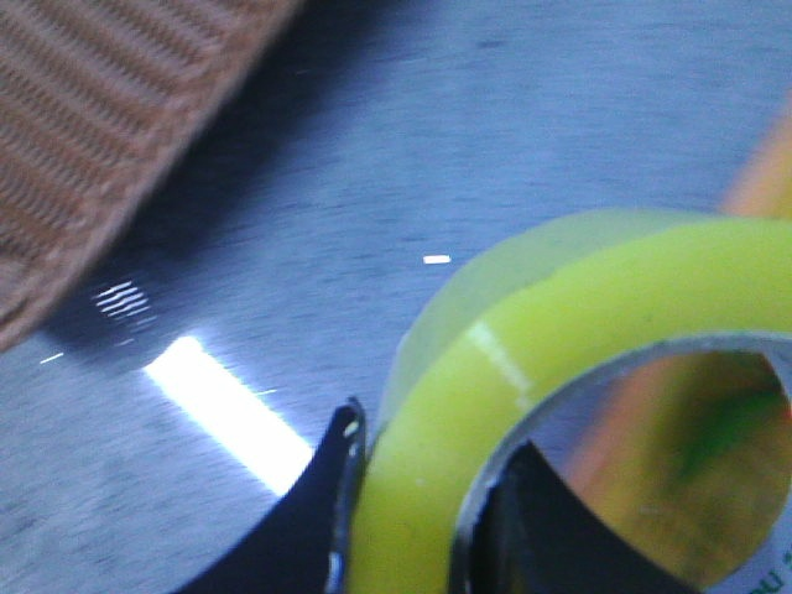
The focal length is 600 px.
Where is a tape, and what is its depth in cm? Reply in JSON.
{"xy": [606, 290], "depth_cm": 7.9}
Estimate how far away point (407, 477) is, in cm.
8.3
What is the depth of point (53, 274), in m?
0.238
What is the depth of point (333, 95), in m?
0.318
